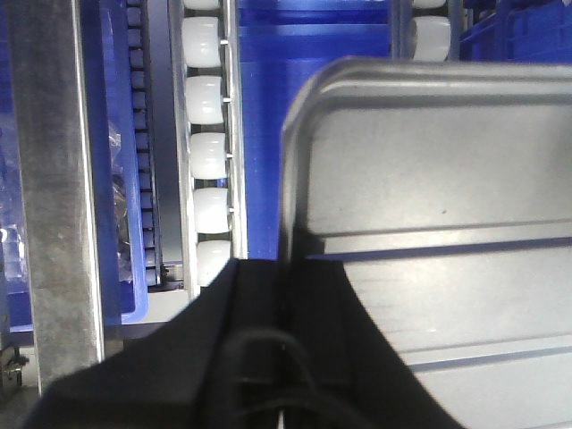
the roller lanes @ [206, 152] to the tray @ [447, 179] straight line (inches): 7
the tray @ [447, 179] vs the steel rail @ [54, 179] farther: steel rail
the roller lanes @ [206, 152] observed depth (inches): 11
distance from camera to the point at [496, 200] (inches): 5
